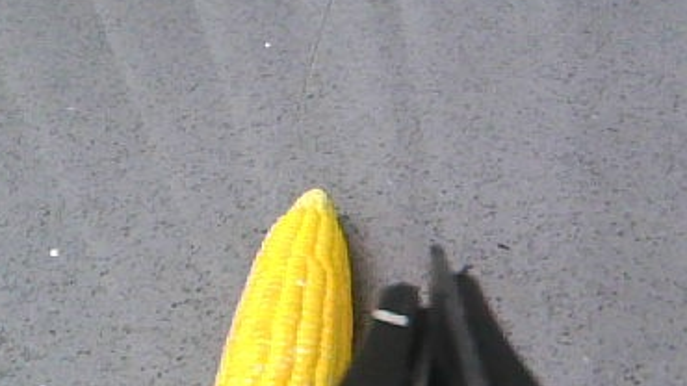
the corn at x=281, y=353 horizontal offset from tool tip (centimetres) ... 5.3 left
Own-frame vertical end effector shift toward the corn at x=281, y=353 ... down
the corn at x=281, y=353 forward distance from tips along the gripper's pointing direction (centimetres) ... 17.7
